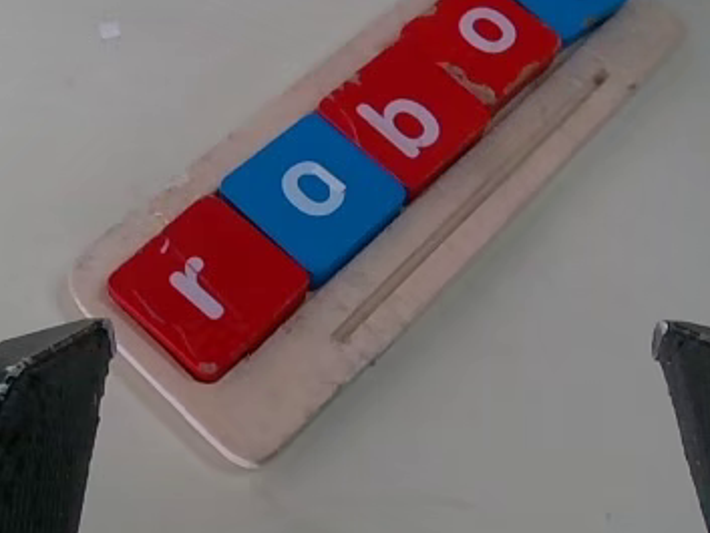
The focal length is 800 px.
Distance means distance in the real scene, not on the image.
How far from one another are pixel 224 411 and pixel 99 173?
0.220 ft

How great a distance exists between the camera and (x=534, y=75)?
0.21m

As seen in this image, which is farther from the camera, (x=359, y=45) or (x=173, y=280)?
(x=359, y=45)

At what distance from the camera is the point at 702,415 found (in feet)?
0.31

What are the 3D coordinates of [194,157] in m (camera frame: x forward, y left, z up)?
(0.192, 0.039, 0.026)

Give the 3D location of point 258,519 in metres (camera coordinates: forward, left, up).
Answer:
(0.153, 0.019, -0.050)

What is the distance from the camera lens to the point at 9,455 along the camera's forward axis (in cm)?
6.9

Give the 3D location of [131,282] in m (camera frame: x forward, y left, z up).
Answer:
(0.163, 0.046, -0.003)

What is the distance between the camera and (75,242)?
6.94 inches

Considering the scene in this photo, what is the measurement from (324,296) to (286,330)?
12mm

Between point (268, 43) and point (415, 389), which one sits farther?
point (268, 43)

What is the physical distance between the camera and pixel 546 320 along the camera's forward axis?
7.27 inches

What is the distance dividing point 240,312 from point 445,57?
88 mm

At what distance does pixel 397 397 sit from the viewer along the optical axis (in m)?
0.17

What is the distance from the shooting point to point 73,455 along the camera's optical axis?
8.5cm

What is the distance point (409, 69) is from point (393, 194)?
38 millimetres

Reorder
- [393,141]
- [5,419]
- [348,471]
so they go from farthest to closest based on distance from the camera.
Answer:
1. [393,141]
2. [348,471]
3. [5,419]

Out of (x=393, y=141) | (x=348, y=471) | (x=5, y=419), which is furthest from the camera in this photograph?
(x=393, y=141)

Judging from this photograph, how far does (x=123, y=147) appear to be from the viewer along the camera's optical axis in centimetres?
19.0

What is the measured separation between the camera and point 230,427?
0.16 m

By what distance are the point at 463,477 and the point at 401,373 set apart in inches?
1.01

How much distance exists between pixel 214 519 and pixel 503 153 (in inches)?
4.42

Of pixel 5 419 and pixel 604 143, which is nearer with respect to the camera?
pixel 5 419
